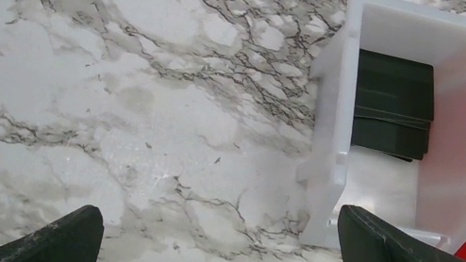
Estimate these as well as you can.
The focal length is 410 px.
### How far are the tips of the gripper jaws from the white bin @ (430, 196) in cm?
24.7

